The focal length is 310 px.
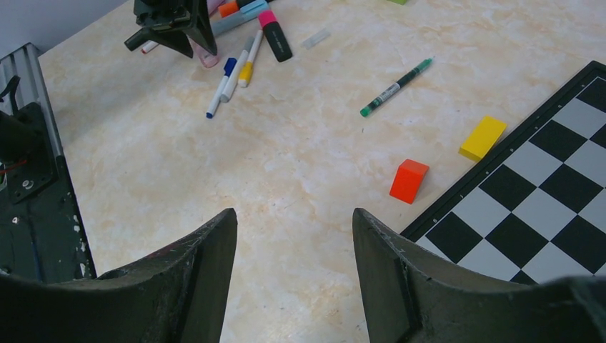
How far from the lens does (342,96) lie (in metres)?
0.402

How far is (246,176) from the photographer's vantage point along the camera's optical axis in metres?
0.382

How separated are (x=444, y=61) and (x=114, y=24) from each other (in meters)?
0.614

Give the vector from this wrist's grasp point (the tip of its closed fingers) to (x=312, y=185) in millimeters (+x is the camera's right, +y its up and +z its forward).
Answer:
(15, 7, 207)

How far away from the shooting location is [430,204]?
317mm

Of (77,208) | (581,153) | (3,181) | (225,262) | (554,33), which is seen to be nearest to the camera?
(225,262)

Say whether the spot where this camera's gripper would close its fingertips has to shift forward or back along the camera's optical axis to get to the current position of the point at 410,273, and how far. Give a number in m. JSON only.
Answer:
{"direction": "back", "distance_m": 0.073}

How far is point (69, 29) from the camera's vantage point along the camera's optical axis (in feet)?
2.172

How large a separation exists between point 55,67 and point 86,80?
0.107m

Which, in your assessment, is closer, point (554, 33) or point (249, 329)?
point (249, 329)

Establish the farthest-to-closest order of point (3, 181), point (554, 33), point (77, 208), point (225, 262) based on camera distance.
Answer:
point (3, 181)
point (77, 208)
point (554, 33)
point (225, 262)

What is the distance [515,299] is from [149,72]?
1.917 feet

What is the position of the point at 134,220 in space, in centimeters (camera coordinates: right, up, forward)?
(-21.4, -5.9, 39.1)

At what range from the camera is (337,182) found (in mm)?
350

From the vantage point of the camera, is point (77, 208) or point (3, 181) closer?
point (77, 208)

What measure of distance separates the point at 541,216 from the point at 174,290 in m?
0.311

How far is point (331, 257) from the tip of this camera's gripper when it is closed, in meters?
0.182

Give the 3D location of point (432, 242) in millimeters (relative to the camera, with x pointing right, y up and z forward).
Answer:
(118, -63, 281)

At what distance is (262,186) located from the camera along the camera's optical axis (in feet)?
1.215

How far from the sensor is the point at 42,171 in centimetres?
45.2

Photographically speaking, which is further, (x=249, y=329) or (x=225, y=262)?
(x=249, y=329)

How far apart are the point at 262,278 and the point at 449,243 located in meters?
0.186

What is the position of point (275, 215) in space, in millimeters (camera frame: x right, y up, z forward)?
(-31, -47, 350)

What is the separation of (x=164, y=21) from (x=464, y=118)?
0.386 m

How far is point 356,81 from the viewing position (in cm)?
40.7

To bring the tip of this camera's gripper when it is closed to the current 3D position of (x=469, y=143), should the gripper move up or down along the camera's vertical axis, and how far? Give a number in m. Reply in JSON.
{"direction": "up", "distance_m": 0.052}

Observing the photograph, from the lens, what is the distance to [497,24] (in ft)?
1.306
